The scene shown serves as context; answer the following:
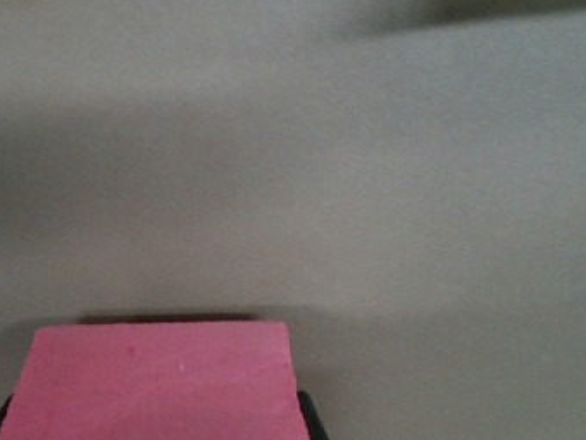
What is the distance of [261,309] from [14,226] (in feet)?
0.218

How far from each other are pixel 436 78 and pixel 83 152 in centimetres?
8.6

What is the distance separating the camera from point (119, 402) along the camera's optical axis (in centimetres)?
13.6

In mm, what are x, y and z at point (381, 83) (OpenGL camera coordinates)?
(20, 32, -159)

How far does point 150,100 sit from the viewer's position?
0.155 meters

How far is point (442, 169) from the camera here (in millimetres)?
167

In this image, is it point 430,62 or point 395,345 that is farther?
point 395,345

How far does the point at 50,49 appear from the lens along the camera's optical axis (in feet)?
0.487

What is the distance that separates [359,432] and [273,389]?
0.182 feet

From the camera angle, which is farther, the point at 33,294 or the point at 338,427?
the point at 338,427

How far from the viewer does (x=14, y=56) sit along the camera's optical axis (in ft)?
0.485

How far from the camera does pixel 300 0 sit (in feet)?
0.497

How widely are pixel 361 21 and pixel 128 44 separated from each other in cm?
5.4

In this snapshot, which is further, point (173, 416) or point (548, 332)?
point (548, 332)

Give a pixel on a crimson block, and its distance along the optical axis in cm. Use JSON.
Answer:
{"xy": [138, 430], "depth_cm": 12.9}

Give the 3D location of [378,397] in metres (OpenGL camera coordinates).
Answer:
(0.022, -0.048, -0.188)

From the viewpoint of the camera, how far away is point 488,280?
0.179 metres

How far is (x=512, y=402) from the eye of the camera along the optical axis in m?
0.193
